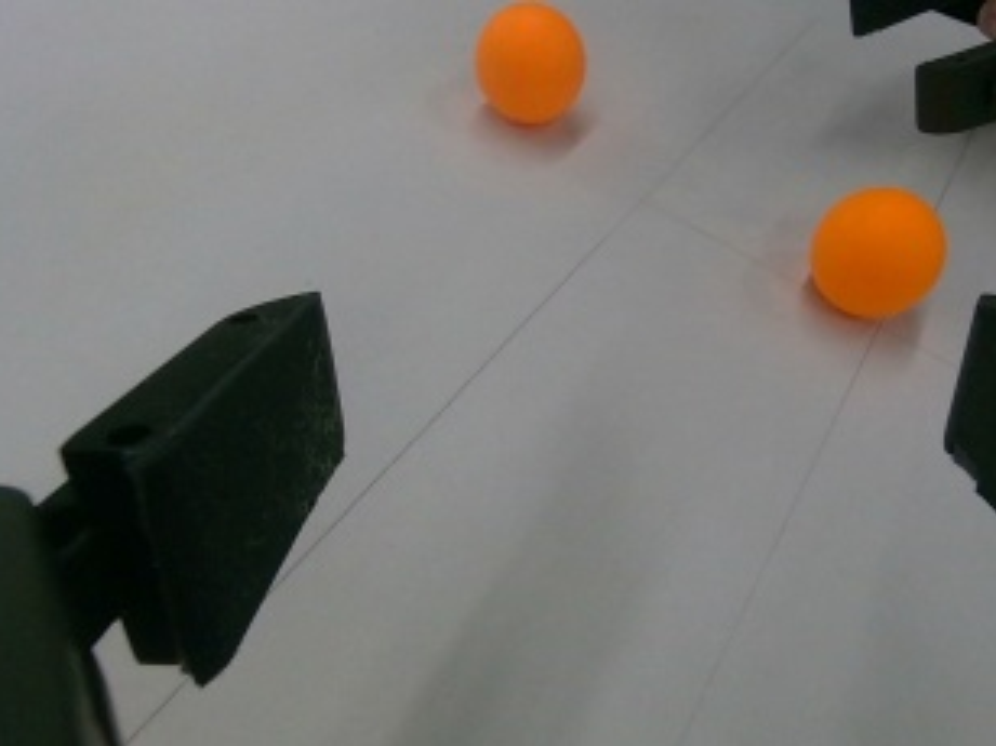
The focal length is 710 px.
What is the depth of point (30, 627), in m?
0.048
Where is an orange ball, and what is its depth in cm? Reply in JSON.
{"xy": [530, 50], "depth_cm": 23.6}
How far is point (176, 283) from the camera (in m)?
0.197
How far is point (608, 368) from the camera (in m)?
0.205
